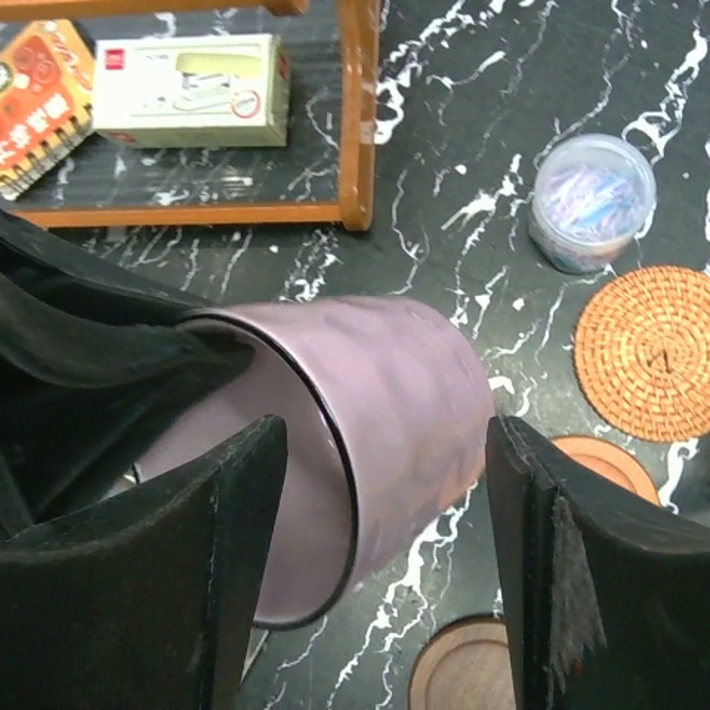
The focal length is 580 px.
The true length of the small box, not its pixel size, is 4.6 in.
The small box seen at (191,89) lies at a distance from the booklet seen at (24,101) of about 5.2 in.
